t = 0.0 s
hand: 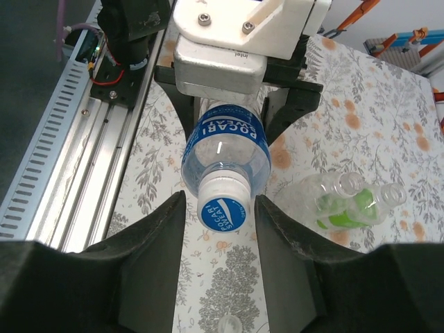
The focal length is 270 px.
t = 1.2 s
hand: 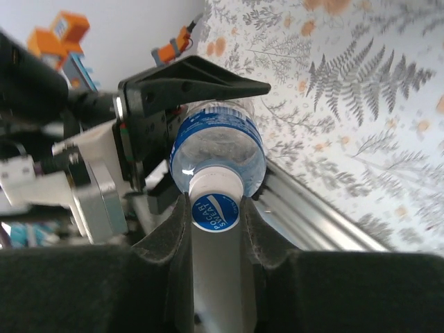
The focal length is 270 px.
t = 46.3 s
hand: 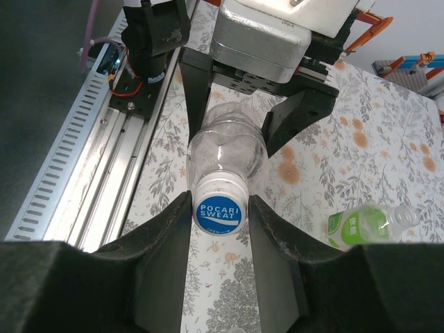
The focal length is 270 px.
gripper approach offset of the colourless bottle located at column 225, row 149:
0.041 m.
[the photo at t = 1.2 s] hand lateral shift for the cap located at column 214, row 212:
0.003 m to the left.
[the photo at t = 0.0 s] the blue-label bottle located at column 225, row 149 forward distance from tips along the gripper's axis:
0.035 m.
